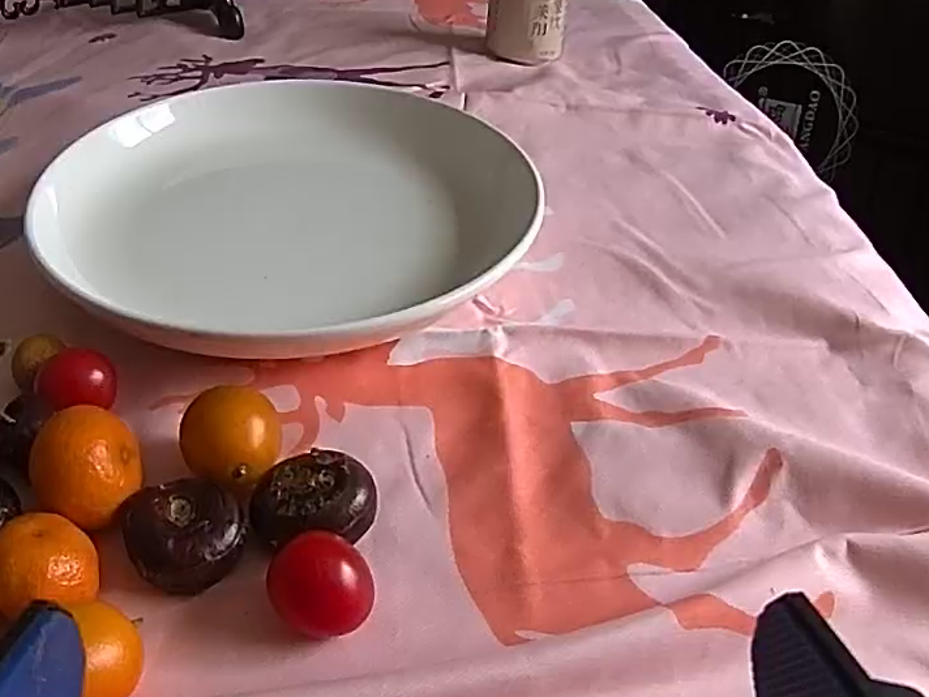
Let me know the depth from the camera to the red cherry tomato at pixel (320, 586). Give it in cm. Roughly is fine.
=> around 23 cm
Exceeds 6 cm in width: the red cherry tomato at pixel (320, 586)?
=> no
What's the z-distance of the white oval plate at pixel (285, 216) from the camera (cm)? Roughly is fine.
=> around 40 cm
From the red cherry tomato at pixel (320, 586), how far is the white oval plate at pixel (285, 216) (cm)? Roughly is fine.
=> around 23 cm
